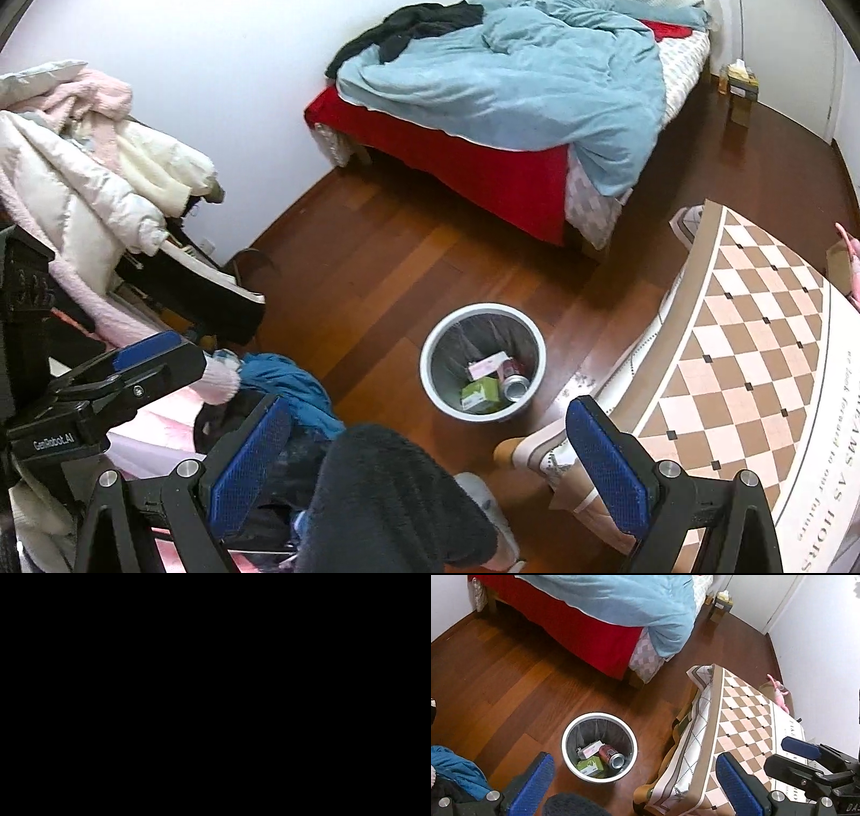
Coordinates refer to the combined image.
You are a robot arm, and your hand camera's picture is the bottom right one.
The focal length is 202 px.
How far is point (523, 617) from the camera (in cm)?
131.3
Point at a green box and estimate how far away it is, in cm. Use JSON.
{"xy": [590, 765], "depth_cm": 70.0}
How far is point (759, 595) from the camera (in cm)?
211.6
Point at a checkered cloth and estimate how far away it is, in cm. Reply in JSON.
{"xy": [740, 722], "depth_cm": 63.0}
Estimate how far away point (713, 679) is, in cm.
72.4
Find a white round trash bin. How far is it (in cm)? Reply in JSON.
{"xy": [570, 735], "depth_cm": 65.4}
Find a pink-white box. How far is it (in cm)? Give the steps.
Location: (591, 748)
Edges: (577, 757), (603, 744)
Apparent size = √((603 - 577)² + (757 - 744)²) = 29 px
Real size ≈ 11.4 cm
Depth = focal length × real size / apparent size = 202 × 11.4 / 29 = 79.4 cm
